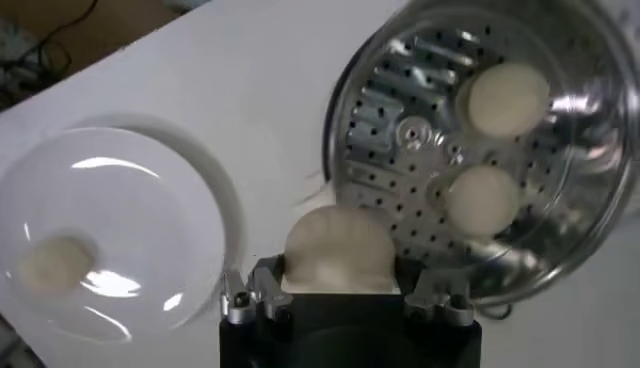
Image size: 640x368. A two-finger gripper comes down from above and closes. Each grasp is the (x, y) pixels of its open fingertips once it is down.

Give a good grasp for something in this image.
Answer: [[462, 237], [497, 161]]

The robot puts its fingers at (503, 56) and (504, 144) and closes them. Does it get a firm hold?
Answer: Yes

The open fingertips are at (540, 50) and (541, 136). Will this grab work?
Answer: No

